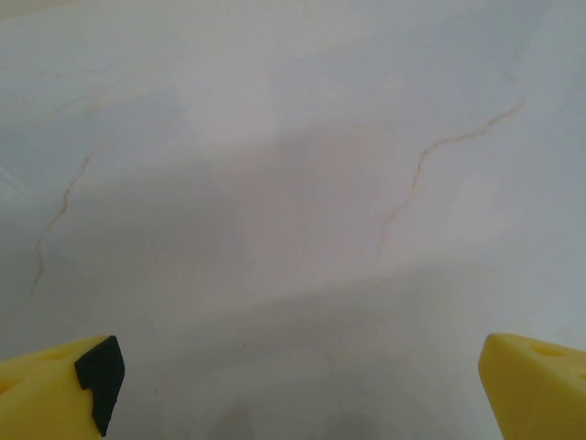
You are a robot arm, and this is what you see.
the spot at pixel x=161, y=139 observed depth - 9 inches
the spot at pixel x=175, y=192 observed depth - 8 inches
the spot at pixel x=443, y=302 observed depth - 6 inches
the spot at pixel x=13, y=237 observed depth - 8 inches
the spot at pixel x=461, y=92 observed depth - 9 inches
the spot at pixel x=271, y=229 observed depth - 7 inches
